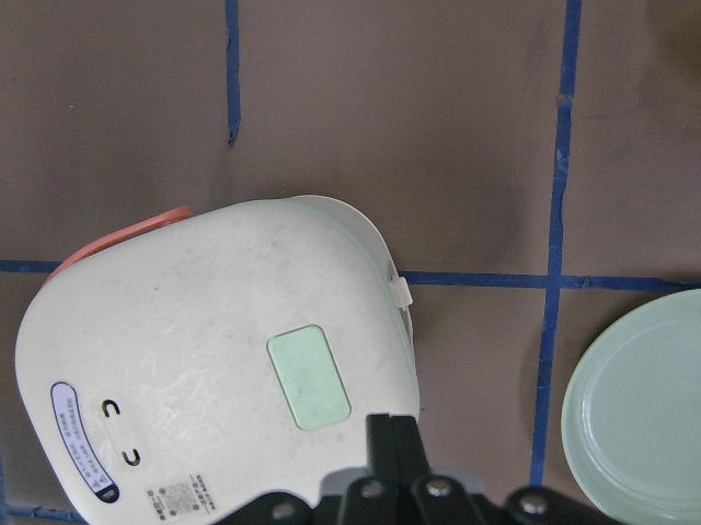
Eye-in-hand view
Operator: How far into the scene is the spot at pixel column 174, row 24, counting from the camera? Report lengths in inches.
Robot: Approximately 15.0 inches.
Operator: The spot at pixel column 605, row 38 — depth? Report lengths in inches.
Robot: Approximately 13.7 inches.
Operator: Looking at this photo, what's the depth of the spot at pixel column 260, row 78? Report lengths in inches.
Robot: Approximately 15.0 inches.
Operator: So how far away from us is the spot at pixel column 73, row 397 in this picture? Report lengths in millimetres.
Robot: Approximately 232 millimetres.
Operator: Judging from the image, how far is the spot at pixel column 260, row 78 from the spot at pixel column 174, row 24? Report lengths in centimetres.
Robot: Approximately 7.6 centimetres.
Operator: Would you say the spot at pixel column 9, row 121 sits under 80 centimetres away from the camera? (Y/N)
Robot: Y.
